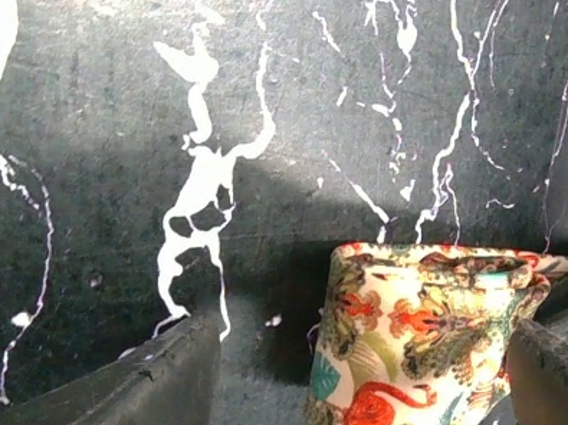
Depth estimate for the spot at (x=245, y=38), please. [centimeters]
14.0 cm
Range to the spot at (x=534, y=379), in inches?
4.7 in
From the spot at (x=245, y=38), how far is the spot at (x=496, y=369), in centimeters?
10.0 cm
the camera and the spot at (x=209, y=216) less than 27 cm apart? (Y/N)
Y
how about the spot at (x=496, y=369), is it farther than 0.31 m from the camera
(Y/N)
N
